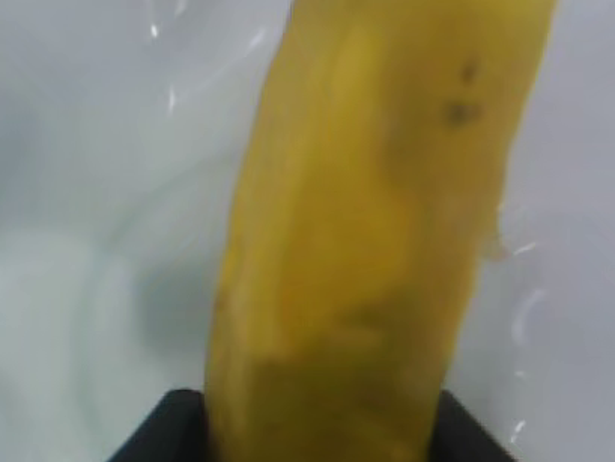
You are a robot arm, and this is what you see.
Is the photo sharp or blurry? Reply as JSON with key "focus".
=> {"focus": "blurry"}
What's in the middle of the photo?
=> A long yellow object
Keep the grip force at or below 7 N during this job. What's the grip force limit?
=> 7 N
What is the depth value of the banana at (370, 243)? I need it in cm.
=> Roughly 9.0 centimeters.
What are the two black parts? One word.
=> Fingers
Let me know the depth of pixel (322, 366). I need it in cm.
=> Roughly 9.0 centimeters.
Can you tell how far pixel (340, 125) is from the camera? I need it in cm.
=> Roughly 9.0 centimeters.
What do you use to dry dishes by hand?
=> A dish towel
